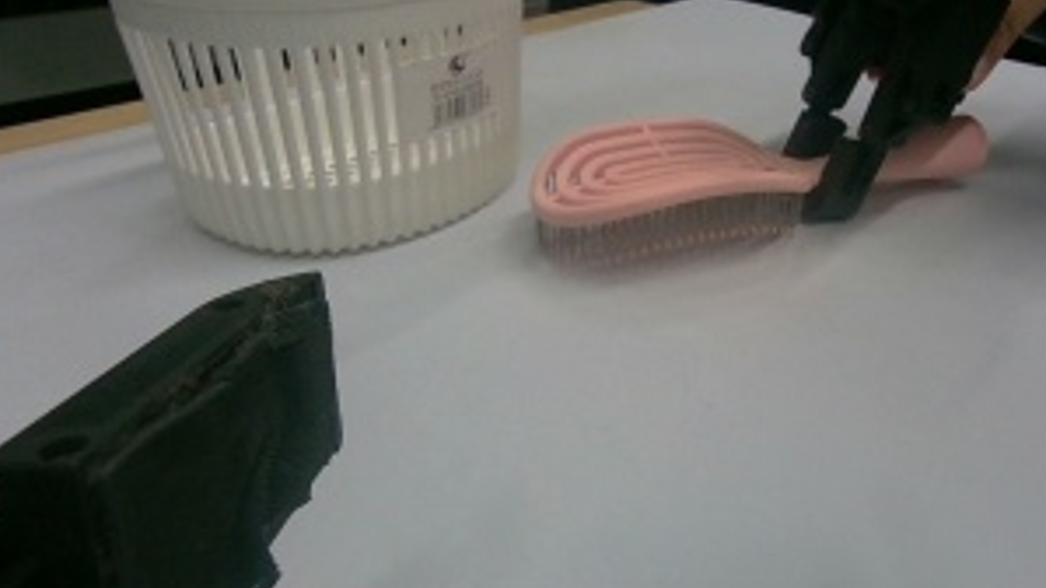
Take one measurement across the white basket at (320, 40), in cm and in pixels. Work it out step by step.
True size: about 13.9 cm
Edge pixels: (131, 54), (519, 54)
Apparent size = 519 - 131 = 388 px
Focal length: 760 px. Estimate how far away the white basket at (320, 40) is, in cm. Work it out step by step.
Depth = focal length * true size / apparent size = 760 * 13.9 / 388 = 27.2 cm
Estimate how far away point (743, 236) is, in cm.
33.0
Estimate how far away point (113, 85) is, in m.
1.58
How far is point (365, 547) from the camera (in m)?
0.18
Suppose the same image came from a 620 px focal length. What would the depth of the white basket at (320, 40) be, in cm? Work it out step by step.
Depth = focal length * true size / apparent size = 620 * 13.9 / 388 = 22.2 cm
